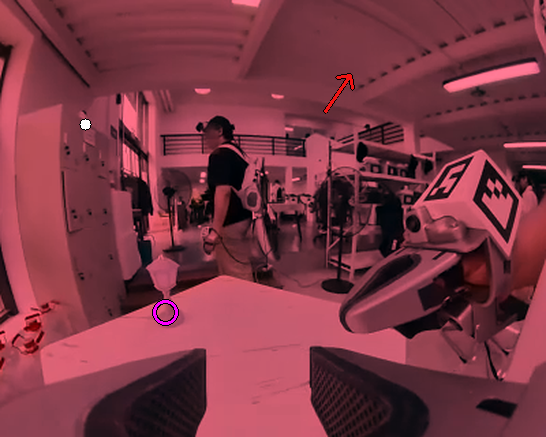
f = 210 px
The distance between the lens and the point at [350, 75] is 2.75 m.
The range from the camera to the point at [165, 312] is 0.48 m.
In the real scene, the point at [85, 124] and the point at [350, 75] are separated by 3.30 m, point to point.
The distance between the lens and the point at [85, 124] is 1.29 m.
